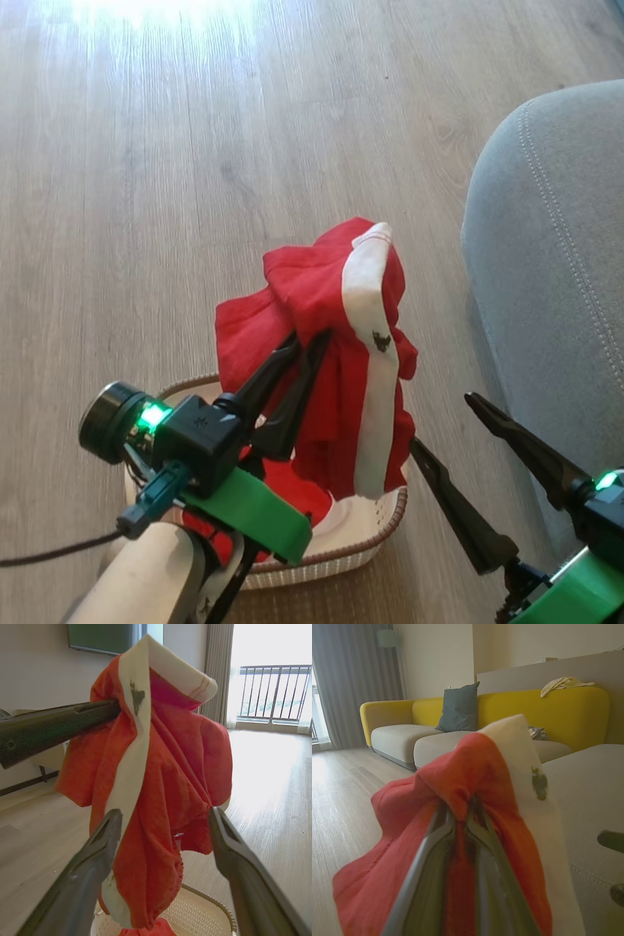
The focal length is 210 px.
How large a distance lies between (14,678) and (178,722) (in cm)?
156.1

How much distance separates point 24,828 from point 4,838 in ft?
0.289

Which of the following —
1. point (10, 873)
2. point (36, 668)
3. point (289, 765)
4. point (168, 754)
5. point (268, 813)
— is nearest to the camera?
point (168, 754)

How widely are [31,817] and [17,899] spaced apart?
516 millimetres

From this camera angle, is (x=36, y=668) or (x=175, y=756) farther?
(x=36, y=668)

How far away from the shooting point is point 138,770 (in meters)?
0.121

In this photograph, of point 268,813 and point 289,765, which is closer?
point 268,813

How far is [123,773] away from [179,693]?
68mm

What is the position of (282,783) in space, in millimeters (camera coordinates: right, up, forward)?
(865, -24, 1435)

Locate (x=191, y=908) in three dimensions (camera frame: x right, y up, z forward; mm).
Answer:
(86, -308, 508)

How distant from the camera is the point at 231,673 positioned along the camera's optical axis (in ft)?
10.333

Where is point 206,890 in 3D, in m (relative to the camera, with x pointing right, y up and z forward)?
(0.161, -0.350, 0.669)

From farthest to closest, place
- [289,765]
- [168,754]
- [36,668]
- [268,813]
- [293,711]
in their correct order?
1. [293,711]
2. [289,765]
3. [36,668]
4. [268,813]
5. [168,754]

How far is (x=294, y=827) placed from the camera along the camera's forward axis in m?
0.977

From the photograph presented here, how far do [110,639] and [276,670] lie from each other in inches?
99.12

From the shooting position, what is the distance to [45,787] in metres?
1.454

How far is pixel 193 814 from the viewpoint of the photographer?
144 mm

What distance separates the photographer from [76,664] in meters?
1.609

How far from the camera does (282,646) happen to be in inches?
113.08

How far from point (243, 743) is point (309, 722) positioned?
123.4cm

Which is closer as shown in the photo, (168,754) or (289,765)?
(168,754)

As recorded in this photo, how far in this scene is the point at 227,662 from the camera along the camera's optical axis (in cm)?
309.8

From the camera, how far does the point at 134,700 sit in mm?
126
